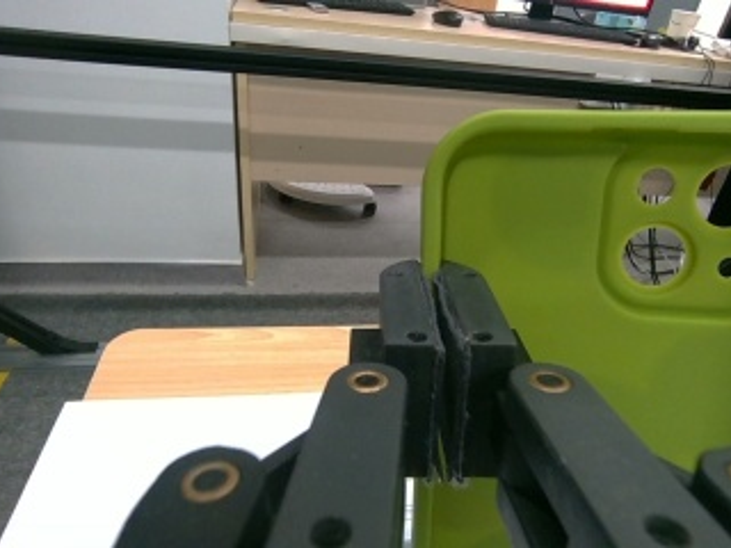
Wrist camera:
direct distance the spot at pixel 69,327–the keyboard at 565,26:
1628 millimetres
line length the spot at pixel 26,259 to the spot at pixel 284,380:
1317 millimetres
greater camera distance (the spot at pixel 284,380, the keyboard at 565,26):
the keyboard at 565,26
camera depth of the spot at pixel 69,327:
1274 millimetres
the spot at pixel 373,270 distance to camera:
1622 millimetres
